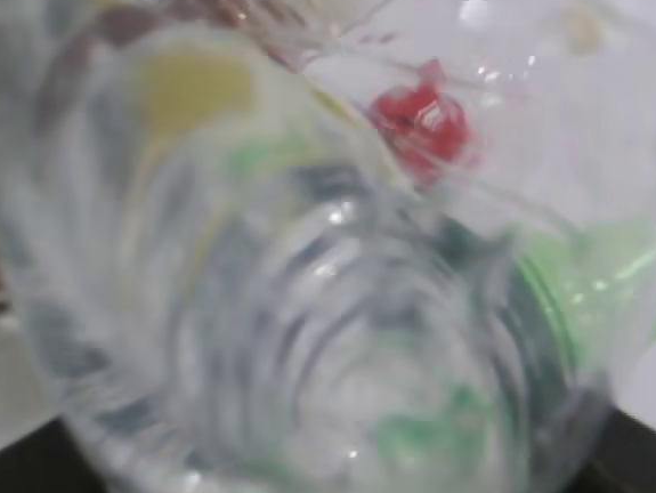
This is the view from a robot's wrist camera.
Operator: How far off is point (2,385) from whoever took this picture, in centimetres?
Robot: Roughly 16.2 centimetres.
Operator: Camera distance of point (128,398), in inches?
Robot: Its depth is about 3.4 inches.
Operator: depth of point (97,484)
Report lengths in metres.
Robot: 0.064 metres, roughly.
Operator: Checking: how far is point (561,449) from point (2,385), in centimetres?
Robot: They're about 15.2 centimetres apart.
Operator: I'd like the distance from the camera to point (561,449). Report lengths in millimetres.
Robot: 71 millimetres.
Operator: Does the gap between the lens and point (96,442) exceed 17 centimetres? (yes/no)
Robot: no
